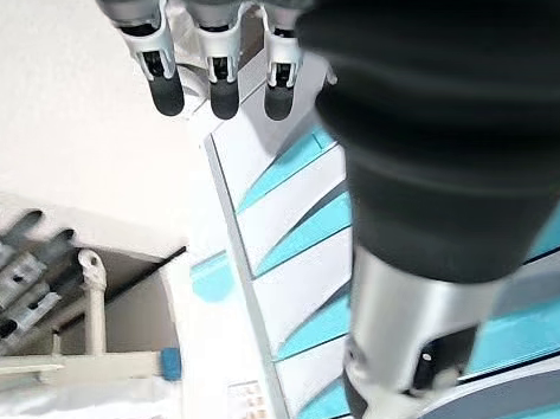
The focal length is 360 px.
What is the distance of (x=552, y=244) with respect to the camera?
353 millimetres

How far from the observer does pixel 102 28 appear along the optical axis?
75.7 centimetres

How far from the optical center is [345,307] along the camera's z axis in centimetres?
44.7

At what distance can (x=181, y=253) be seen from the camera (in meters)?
1.597

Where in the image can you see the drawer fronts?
(306, 249)
